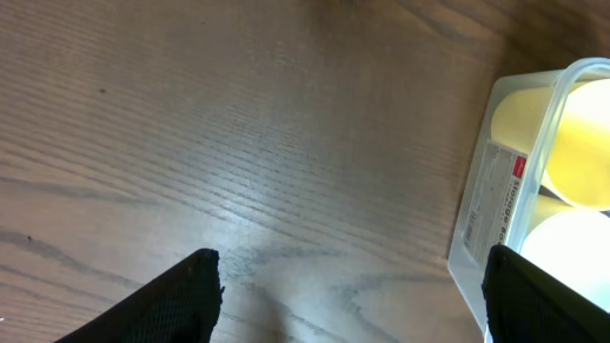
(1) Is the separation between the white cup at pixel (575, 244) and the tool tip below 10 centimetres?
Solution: No.
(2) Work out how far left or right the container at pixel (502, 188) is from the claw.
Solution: Right 9.8 centimetres.
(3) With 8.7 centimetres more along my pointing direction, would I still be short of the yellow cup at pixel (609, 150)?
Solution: Yes.
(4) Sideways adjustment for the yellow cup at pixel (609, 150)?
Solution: Right 16.6 centimetres.
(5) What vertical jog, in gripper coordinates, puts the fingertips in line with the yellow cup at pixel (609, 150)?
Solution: Down 4.3 centimetres.
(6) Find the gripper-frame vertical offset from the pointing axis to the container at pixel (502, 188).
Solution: Down 6.3 centimetres.
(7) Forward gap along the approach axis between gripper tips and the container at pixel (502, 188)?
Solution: 12.6 centimetres.
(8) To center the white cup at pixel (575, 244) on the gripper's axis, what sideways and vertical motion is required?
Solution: Right 13.6 centimetres / down 8.5 centimetres.
